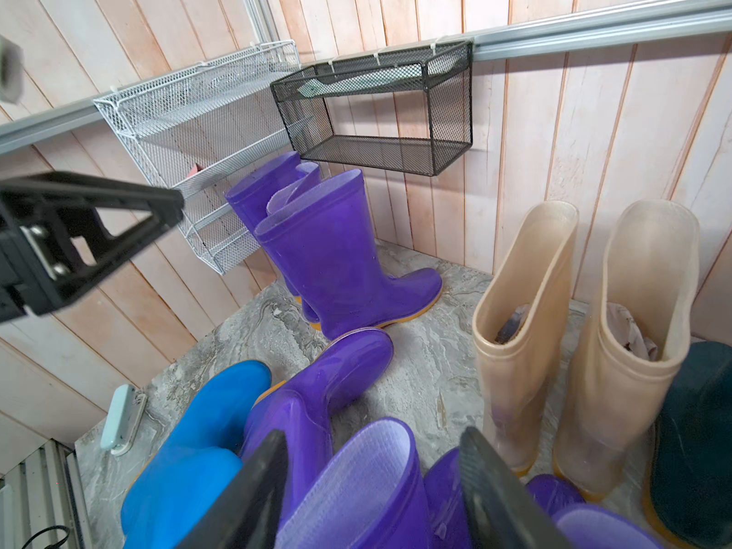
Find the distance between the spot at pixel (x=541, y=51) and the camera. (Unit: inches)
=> 14.6 inches
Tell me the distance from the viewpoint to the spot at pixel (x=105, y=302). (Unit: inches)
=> 23.5 inches
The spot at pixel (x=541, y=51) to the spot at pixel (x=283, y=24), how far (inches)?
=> 21.4 inches
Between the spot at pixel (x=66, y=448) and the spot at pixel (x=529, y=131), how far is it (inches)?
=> 39.0 inches
